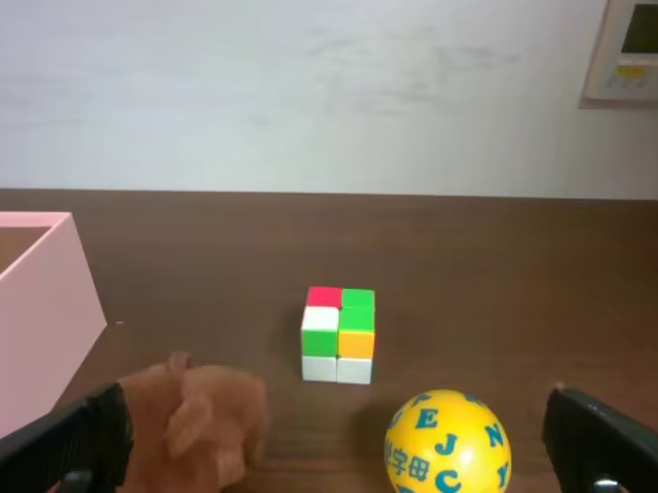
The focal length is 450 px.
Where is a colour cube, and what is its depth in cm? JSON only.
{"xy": [339, 310], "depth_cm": 31.1}
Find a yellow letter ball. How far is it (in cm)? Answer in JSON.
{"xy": [446, 447], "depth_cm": 21.0}
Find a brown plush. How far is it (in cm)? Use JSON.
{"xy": [196, 406], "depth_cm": 21.6}
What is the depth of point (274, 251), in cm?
47.4
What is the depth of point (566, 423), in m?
0.09
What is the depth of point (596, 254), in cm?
49.4
